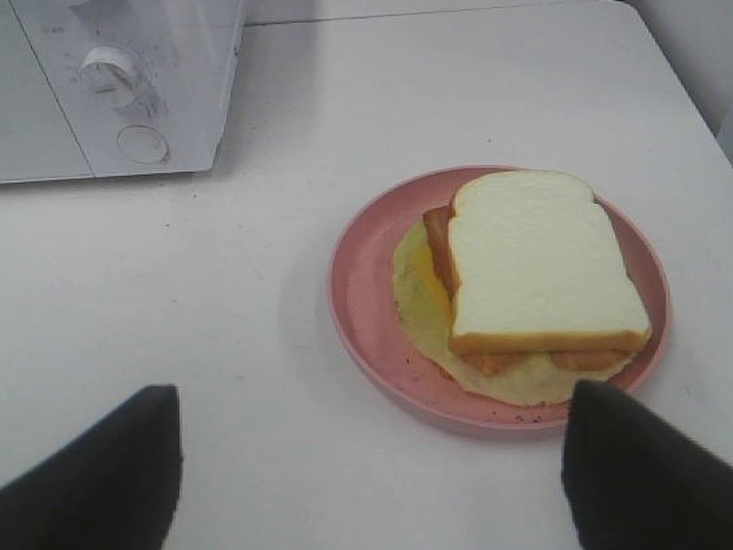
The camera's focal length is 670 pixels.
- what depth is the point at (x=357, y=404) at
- Around 40.0 centimetres
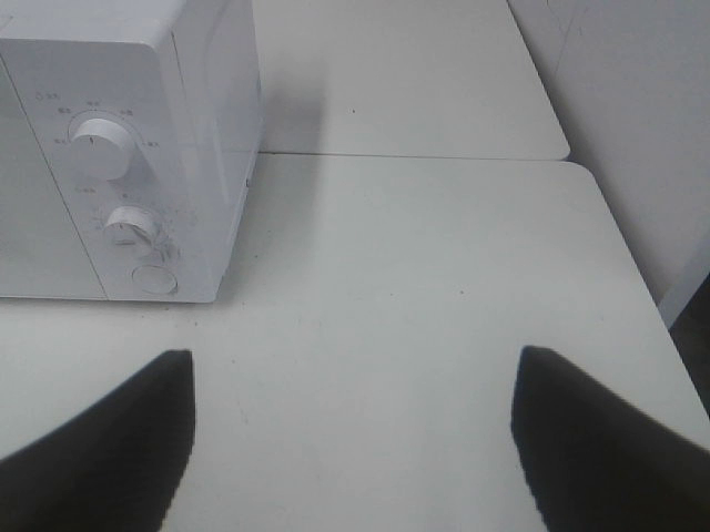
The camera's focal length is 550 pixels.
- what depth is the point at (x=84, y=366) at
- Around 45.8 centimetres
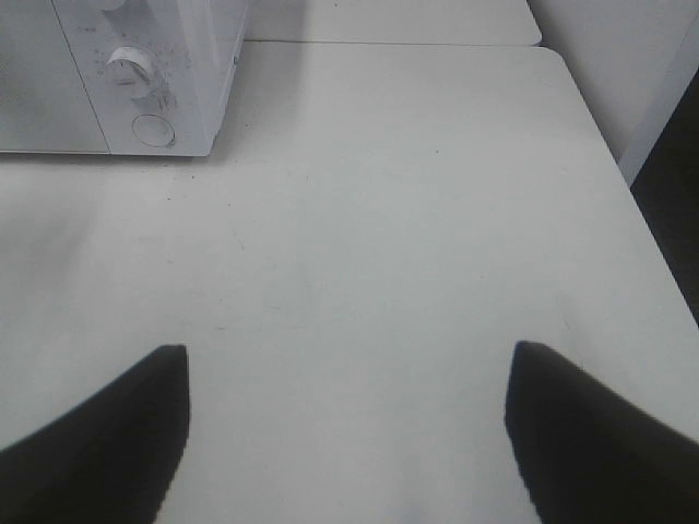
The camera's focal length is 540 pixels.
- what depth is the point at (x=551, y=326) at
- Around 41.8 centimetres
